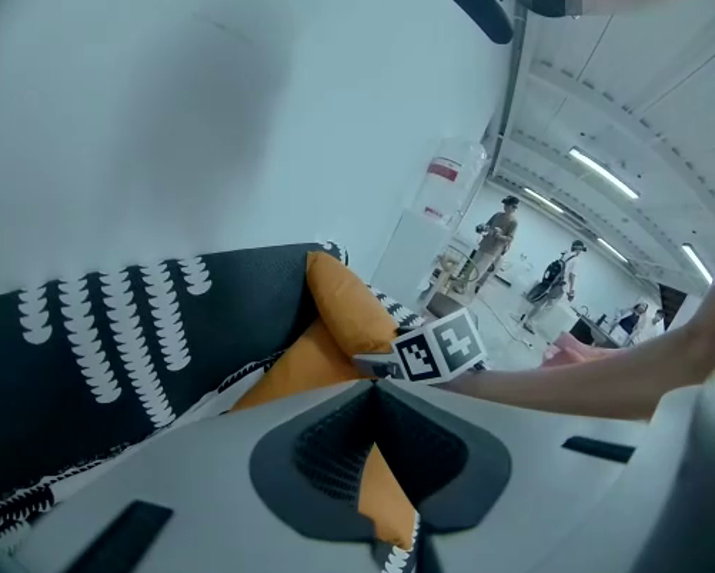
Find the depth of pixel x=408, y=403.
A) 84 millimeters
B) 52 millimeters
A
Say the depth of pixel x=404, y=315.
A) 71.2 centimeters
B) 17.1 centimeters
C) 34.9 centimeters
A
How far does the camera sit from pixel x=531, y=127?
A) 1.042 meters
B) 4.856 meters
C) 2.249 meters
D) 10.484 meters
C
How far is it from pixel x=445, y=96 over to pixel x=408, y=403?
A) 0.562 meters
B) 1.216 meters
B
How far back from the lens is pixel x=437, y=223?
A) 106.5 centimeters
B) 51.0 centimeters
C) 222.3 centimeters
A
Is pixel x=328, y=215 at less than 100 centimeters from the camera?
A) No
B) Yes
B
